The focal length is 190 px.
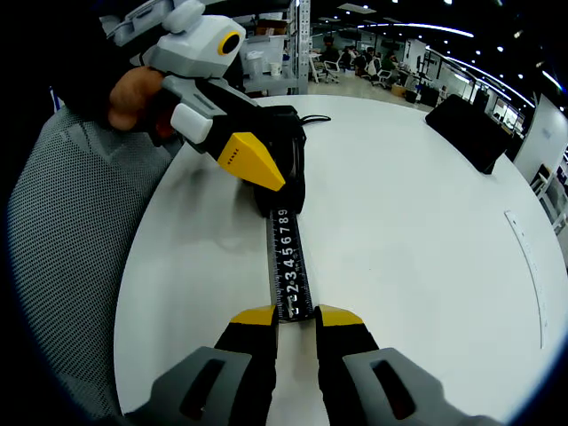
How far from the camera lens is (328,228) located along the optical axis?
16.8 centimetres

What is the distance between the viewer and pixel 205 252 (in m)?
0.15

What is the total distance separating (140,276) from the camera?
0.13 metres

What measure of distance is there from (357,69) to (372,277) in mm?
5618

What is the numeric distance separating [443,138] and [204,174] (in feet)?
1.71

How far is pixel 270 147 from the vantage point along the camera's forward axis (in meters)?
0.13

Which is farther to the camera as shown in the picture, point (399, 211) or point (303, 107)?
point (303, 107)

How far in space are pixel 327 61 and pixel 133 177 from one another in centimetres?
438.5

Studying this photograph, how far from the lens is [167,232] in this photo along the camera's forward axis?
165 millimetres

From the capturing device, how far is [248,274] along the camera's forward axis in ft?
0.46

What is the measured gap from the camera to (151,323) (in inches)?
4.21

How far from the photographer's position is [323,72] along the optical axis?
3256 mm

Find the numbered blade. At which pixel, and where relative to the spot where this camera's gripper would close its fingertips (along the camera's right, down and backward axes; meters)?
[285,257], offset (-0.008, -0.033, -0.007)

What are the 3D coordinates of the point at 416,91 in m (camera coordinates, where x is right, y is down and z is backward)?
(2.943, -2.950, -2.939)

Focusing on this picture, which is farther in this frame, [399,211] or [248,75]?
[248,75]

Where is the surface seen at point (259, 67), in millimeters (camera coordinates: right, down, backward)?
(-178, -837, -791)

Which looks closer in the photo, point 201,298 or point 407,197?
point 201,298

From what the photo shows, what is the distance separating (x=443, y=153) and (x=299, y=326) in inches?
15.76

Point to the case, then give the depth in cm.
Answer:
(288,155), 13.7 cm
